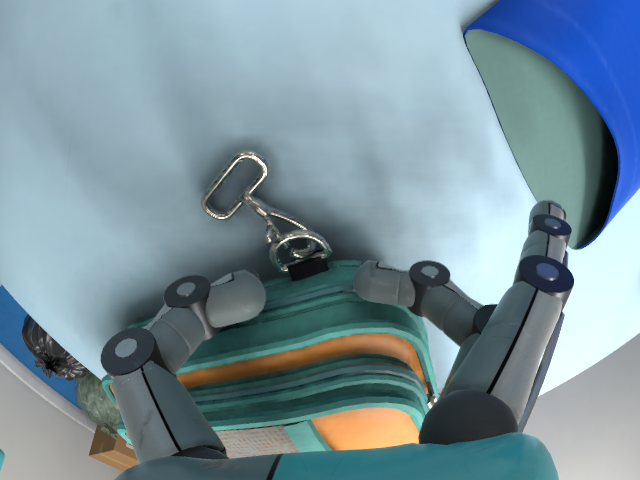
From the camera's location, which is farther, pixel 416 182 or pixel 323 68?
pixel 416 182

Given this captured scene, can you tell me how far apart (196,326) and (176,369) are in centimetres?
1.5

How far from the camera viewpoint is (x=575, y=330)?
0.721 feet

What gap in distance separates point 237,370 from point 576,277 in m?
0.22

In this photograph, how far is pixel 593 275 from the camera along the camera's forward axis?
0.595 feet

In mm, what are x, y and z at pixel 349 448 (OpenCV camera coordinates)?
(12, 87, 117)

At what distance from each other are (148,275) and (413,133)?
137mm

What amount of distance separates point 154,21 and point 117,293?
13.2cm

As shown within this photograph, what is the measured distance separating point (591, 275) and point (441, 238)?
147 mm

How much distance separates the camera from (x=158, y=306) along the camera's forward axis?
15.7cm

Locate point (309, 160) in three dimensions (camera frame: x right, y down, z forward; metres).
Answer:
(-0.004, -0.030, 0.122)

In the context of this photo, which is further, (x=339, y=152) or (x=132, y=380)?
(x=339, y=152)

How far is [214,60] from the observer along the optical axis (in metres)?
0.10

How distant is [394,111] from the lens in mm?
113

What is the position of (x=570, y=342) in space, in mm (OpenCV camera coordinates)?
(232, 95, 230)

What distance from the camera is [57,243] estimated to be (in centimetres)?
12.9

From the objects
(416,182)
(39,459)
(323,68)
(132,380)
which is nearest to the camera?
(132,380)

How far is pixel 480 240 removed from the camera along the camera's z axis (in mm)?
151

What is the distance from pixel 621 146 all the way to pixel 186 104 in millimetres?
183

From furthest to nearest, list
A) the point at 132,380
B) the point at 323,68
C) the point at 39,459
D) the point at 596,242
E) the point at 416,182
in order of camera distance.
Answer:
the point at 39,459, the point at 596,242, the point at 416,182, the point at 323,68, the point at 132,380

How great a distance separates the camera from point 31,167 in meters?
0.11

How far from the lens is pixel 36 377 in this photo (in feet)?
4.67

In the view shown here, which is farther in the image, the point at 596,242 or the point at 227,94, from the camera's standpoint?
the point at 596,242
